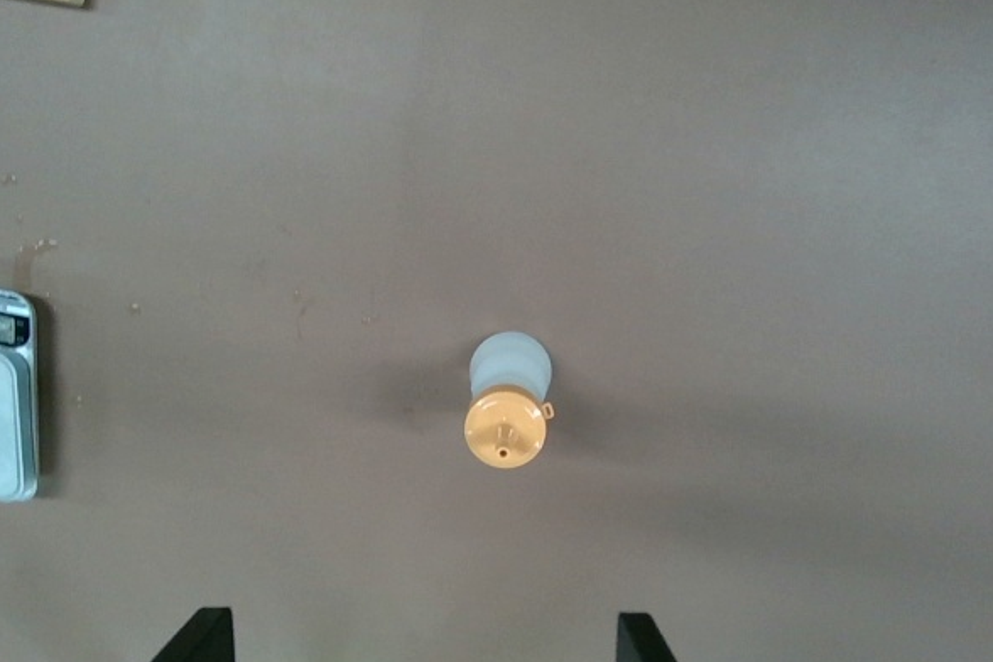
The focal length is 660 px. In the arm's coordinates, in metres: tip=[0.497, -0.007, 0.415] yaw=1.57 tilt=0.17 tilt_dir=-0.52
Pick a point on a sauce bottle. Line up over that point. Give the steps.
Sauce bottle: at (509, 401)
Going straight down, the gripper lands at: (495, 335)
Error right in the image ≈ 0.014 m
Error up in the image ≈ -0.015 m
Image right, in the arm's axes = (cos(yaw), sin(yaw)) = (cos(1.57), sin(1.57)) = (0.001, 1.000)
Image up, in the arm's axes = (-sin(yaw), cos(yaw)) = (-1.000, 0.001)
Move = error right * image right + error up * image up = 0.014 * (0.001, 1.000) + (-0.015) * (-1.000, 0.001) = (0.015, 0.014) m
Target = tip + move = (0.497, -0.007) + (0.015, 0.014) = (0.512, 0.007) m
Distance to move = sqrt(0.015^2 + 0.014^2) = 0.021 m
Lined up already (within 0.02 m)? 0.021 >= 0.02, so no
